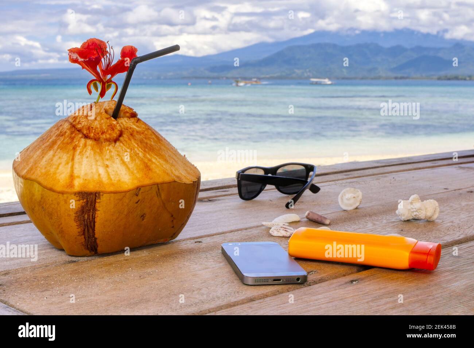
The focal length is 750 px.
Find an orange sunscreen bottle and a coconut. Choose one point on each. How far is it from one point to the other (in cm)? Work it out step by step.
Orange sunscreen bottle: at (363, 248), depth ~ 77.8 cm
Coconut: at (105, 182), depth ~ 79.3 cm
Gap across the image ~ 27.9 cm
Depth gap = 79.3 - 77.8 = 1.5 cm
Total distance = sqrt(gap across the image**2 + depth gap**2) = sqrt(27.9**2 + 1.5**2) = 27.9 cm
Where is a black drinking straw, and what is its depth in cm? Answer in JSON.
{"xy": [132, 68], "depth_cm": 79.8}
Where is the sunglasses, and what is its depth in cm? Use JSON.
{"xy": [278, 180], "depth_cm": 117.4}
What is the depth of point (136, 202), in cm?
80.7
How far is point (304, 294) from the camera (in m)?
0.714
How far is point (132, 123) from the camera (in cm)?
84.2
